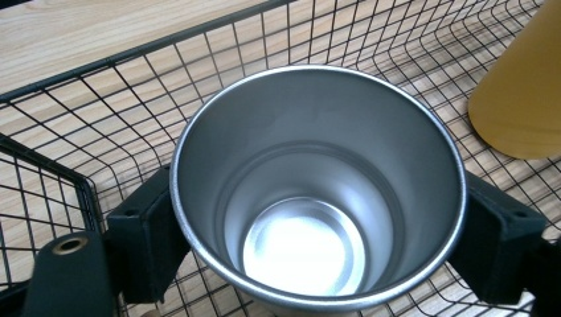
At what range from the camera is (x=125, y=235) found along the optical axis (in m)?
0.07

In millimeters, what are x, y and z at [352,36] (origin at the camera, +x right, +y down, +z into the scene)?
(53, -90, 209)

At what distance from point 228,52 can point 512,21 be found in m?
0.21

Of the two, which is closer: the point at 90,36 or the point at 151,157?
the point at 151,157

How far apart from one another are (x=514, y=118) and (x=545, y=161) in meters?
0.05

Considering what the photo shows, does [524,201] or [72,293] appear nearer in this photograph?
[72,293]

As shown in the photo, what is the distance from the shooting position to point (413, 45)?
20.6cm

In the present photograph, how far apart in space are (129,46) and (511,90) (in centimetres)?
24.1

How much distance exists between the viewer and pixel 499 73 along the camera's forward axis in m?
0.15

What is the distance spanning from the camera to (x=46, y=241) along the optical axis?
15.8 centimetres

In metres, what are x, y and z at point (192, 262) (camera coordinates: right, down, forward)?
(-0.047, 0.055, 0.152)

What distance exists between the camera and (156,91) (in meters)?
0.20

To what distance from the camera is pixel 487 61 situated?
200 millimetres

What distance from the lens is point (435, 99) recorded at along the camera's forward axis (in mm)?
188

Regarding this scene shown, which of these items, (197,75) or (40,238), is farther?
(197,75)

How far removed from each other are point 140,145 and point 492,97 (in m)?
0.21

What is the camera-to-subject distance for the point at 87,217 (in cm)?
15.9

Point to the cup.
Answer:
[318,198]
